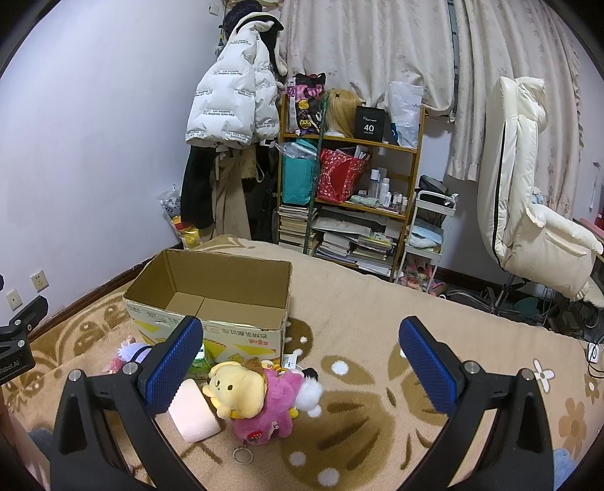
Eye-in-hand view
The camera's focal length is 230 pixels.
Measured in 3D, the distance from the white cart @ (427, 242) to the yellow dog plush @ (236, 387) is 103 cm.
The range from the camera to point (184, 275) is 40 cm.
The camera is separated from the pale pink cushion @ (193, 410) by 20 cm.
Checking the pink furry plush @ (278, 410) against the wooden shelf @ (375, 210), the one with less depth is the pink furry plush.
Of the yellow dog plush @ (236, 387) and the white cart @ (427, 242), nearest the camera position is the yellow dog plush.
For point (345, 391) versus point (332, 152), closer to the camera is point (345, 391).
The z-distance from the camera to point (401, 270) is 117 cm.
